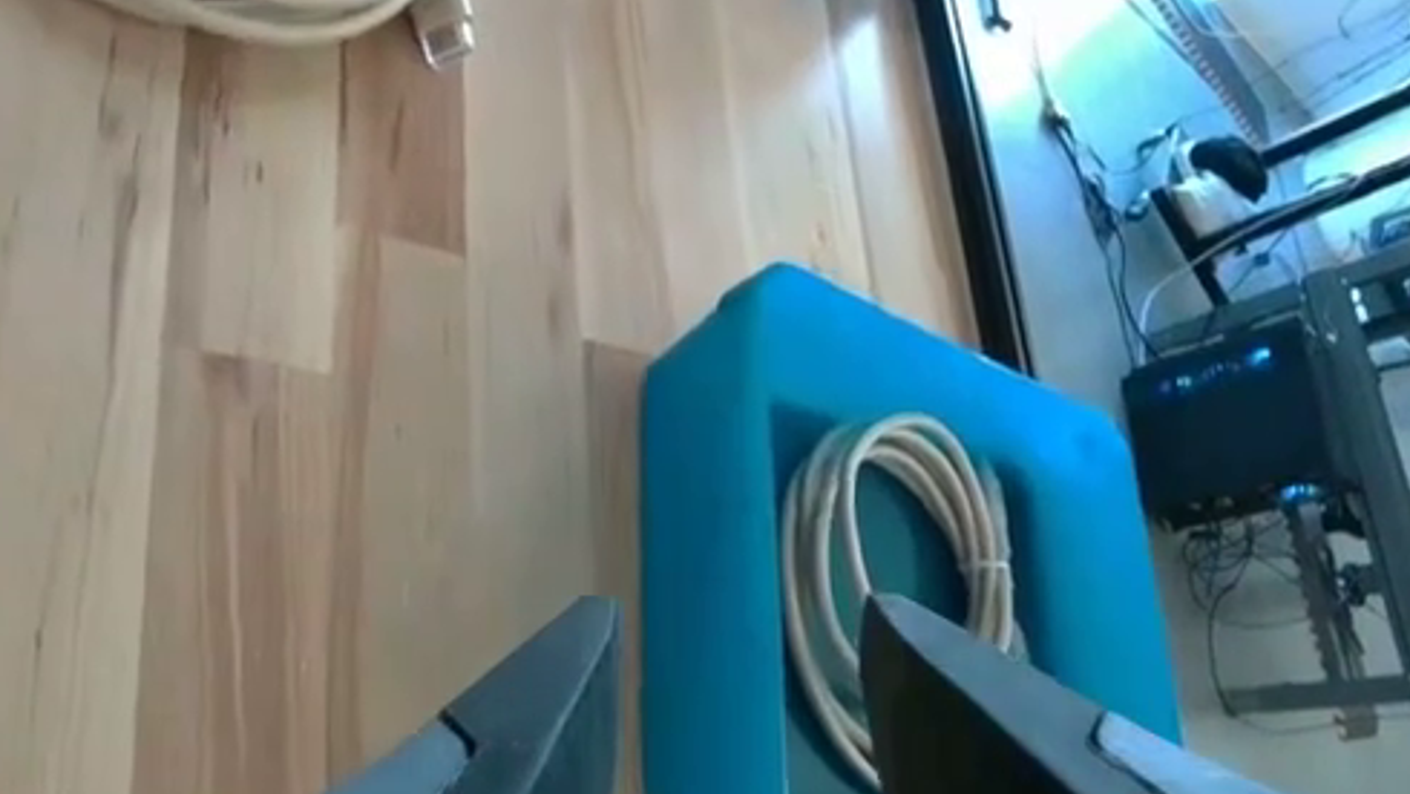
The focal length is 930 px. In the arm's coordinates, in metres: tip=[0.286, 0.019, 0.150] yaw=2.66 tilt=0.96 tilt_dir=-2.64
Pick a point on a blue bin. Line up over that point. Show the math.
Blue bin: pixel (804, 358)
Where the gripper would land: (289, 746)
Offset right in the image ≈ 0.158 m
Offset up in the image ≈ 0.149 m
Image right, in the arm's axes = (cos(yaw), sin(yaw)) = (cos(2.66), sin(2.66)) = (-0.886, 0.463)
Image up, in the arm's axes = (-sin(yaw), cos(yaw)) = (-0.463, -0.886)
Move = offset right * image right + offset up * image up = 0.158 * (-0.886, 0.463) + 0.149 * (-0.463, -0.886) = (-0.209, -0.059) m
Goal = tip + move = (0.286, 0.019) + (-0.209, -0.059) = (0.077, -0.040) m
Length of the move = sqrt((-0.209)^2 + (-0.059)^2) = 0.217 m
Already lined up (within 0.02 m)? 0.217 >= 0.02, so no
